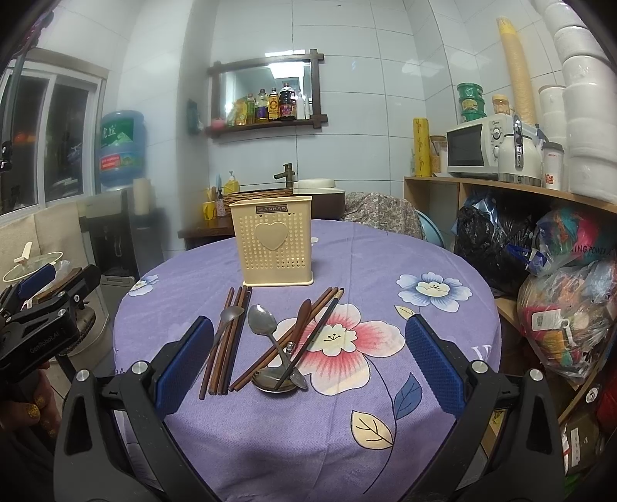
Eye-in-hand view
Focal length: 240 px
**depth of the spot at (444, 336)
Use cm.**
25.4 cm

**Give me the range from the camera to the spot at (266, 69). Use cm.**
121.9 cm

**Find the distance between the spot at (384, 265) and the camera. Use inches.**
19.3 in

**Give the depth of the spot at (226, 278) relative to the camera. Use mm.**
465 mm

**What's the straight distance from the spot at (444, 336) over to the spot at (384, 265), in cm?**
24.9 cm

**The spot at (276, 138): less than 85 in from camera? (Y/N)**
Y

